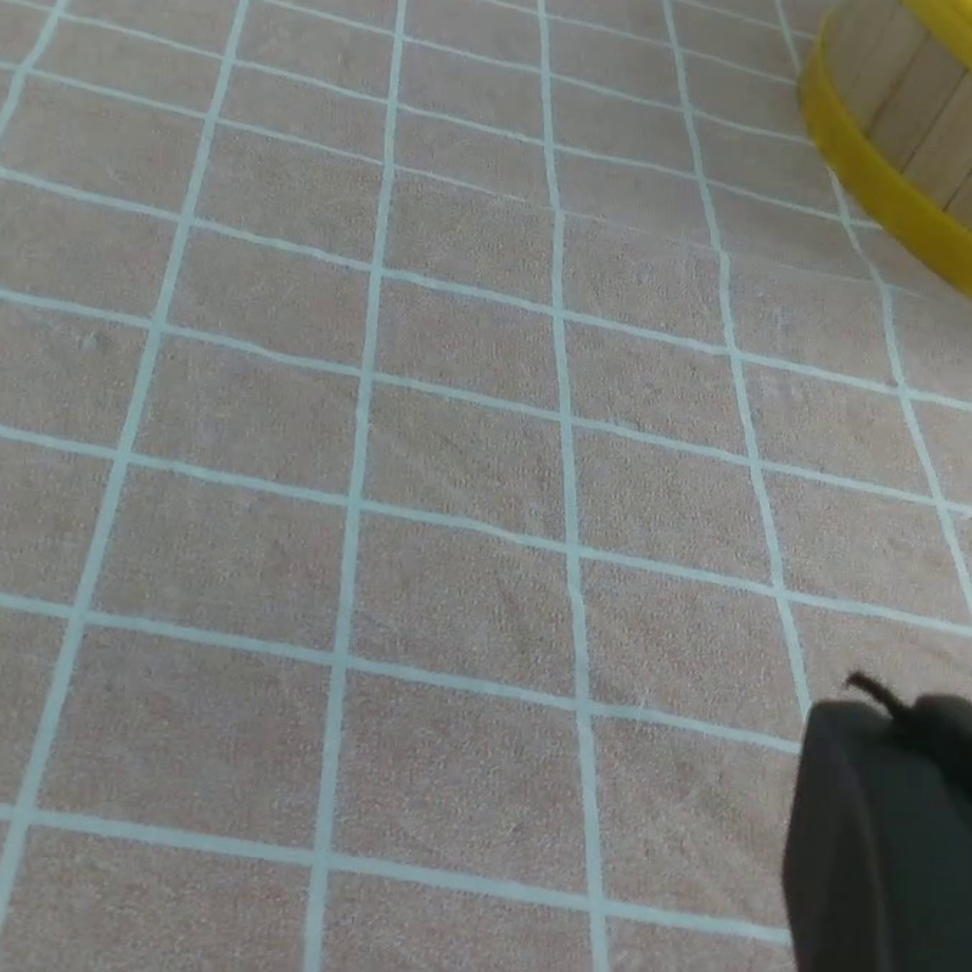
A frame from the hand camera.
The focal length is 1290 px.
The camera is 196 millimetres above the tabletop.
